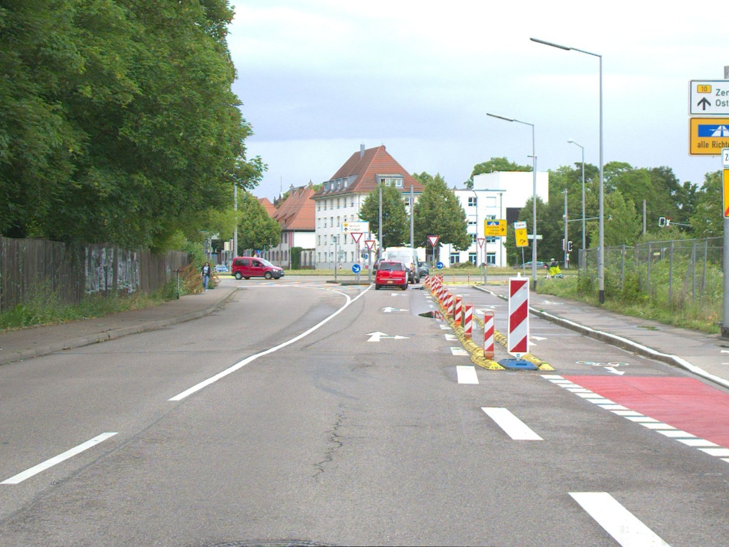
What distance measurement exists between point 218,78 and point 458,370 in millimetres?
21312

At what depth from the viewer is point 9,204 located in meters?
34.4

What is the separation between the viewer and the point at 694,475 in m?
10.7

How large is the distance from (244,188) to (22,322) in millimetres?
20183

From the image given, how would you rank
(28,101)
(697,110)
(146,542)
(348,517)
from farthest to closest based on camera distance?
(697,110) > (28,101) > (348,517) > (146,542)

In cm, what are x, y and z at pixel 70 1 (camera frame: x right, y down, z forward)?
(-543, -500, 2885)

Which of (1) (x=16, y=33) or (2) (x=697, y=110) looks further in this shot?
(2) (x=697, y=110)

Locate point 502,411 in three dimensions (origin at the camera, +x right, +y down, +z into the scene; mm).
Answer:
(1344, 1340, 15227)

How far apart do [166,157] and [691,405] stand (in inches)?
952

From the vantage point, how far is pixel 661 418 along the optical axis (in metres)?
14.7

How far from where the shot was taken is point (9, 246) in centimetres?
3363

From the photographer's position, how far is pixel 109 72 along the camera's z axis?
106 feet

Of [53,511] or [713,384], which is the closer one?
[53,511]

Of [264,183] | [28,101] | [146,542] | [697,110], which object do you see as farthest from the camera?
[264,183]

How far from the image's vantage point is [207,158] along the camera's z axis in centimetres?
3959

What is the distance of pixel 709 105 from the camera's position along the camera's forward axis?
29840 millimetres

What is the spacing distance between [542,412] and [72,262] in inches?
1031

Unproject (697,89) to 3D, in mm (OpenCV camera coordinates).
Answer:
(6371, -3493, 29866)

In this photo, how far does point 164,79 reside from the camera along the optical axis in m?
37.3

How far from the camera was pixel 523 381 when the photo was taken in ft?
62.3

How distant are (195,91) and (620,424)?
973 inches

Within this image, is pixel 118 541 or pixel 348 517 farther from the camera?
pixel 348 517

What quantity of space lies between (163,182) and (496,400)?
22.5 meters
